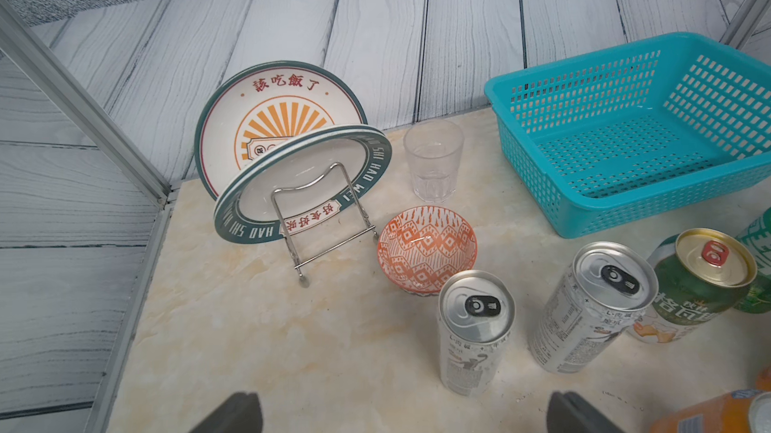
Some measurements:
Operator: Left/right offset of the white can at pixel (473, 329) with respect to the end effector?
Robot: Right 2.1 inches
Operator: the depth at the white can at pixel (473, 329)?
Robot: 8.3 inches
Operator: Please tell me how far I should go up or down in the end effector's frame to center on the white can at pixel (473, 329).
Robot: Down 2.6 inches
